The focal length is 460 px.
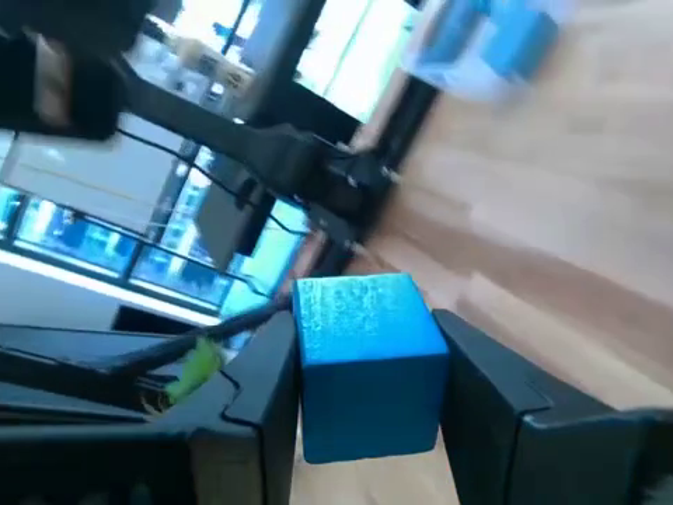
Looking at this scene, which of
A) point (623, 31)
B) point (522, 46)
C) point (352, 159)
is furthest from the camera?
point (352, 159)

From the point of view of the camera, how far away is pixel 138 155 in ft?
9.575

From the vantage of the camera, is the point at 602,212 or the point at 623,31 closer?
the point at 602,212

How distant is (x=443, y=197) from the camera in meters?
0.520

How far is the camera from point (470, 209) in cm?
47.3

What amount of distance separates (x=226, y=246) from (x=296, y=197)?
1.619ft

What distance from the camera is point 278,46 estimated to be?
36.49 inches

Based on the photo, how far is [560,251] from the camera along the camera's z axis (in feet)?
1.197

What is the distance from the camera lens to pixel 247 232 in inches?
38.44

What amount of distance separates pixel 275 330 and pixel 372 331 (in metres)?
0.020

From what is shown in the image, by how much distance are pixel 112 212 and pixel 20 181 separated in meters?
0.555

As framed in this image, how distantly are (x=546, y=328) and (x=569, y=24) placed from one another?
307 millimetres

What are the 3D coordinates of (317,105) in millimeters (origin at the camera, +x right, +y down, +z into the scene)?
(-42, -318, 988)

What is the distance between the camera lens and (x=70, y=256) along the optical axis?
3.255 m

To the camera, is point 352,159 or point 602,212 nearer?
point 602,212

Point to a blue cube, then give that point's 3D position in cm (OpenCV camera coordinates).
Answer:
(369, 357), at (0.6, 2.0, 8.6)

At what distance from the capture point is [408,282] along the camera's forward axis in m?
0.106

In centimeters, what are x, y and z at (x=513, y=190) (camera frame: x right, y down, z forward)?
(16.5, -5.8, 43.2)
